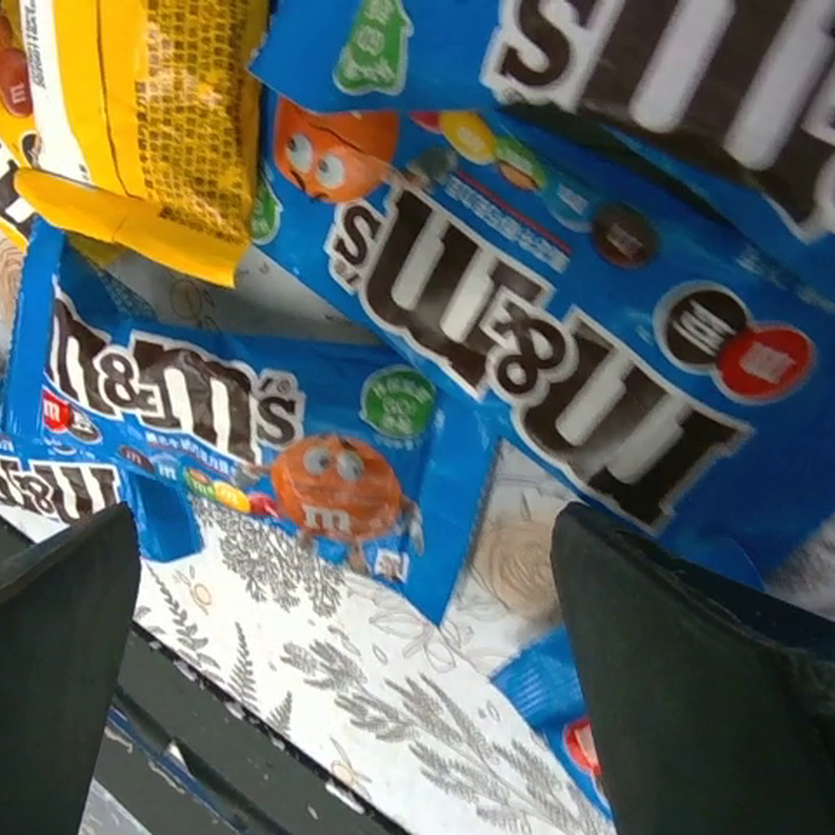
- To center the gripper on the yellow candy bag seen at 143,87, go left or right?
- Left
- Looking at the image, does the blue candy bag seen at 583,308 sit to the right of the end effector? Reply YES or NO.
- YES
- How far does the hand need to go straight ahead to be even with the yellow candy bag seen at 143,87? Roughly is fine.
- 6cm
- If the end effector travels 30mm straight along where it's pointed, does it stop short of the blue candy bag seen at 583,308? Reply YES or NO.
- NO
